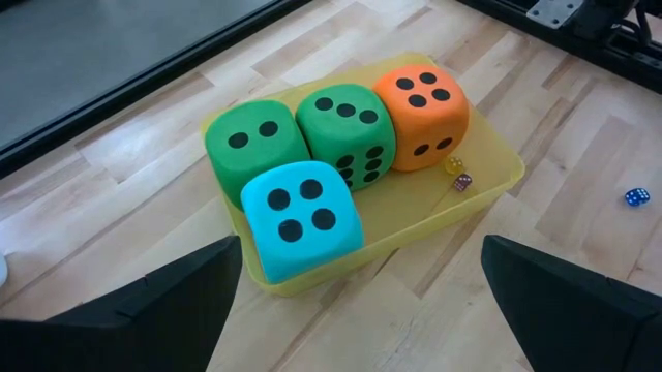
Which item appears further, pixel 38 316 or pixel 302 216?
pixel 38 316

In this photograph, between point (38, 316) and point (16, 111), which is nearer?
point (38, 316)

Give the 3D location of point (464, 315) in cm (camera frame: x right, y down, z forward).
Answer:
(11.5, 11.1, 29.2)

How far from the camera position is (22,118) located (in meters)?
0.429

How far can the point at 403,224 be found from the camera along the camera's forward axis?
1.099 feet

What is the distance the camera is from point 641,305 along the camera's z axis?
0.062m

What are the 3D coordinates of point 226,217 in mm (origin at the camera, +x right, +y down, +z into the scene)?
(-109, 29, 338)

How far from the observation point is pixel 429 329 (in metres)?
0.286

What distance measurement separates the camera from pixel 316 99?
31.0cm

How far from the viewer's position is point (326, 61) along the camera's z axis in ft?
1.510

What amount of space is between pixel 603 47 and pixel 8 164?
29.17 inches

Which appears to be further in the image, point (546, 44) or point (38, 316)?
point (546, 44)

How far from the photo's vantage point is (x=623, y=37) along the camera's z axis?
0.451 meters

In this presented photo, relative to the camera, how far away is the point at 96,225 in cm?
33.0

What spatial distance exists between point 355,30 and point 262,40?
138mm

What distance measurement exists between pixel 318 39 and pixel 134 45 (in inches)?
11.74

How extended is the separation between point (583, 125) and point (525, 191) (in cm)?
13.8

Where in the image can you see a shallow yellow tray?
(494, 188)
